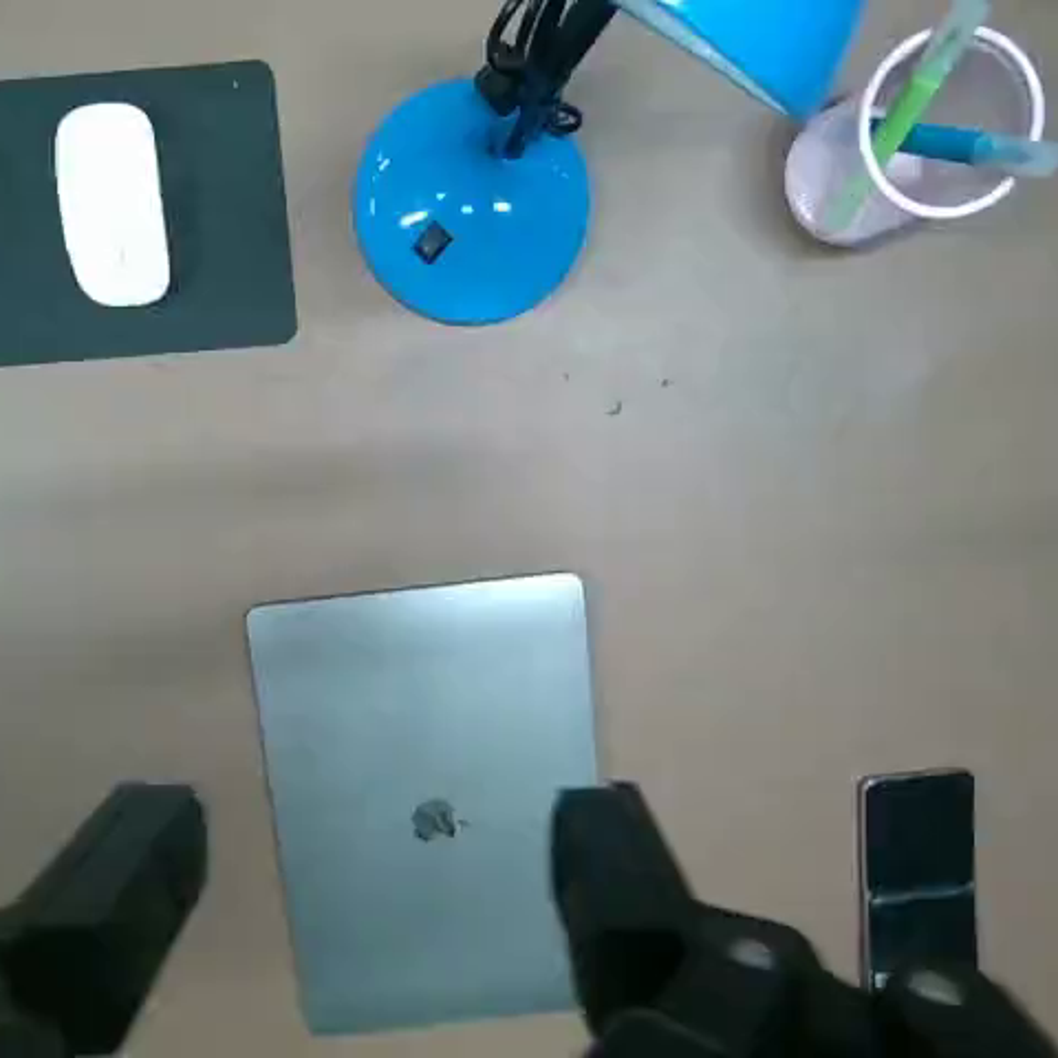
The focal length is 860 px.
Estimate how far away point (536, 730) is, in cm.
55.5
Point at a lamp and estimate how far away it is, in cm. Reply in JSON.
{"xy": [474, 181], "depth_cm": 49.5}
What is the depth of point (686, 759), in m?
0.56
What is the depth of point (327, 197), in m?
0.51
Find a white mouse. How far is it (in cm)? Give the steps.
Position in the image: (106, 153)
Endpoints: (99, 103), (122, 305)
Span in the image = √((122 - 99)² + (305 - 103)²) = 203 px
Real span ≈ 11.1 cm
Depth = focal length · real span / span in the image = 860 · 11.1 / 203 = 47.0 cm
